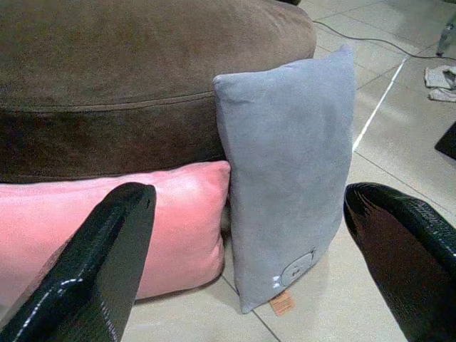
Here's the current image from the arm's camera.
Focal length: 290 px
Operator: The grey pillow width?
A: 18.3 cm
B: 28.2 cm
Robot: A
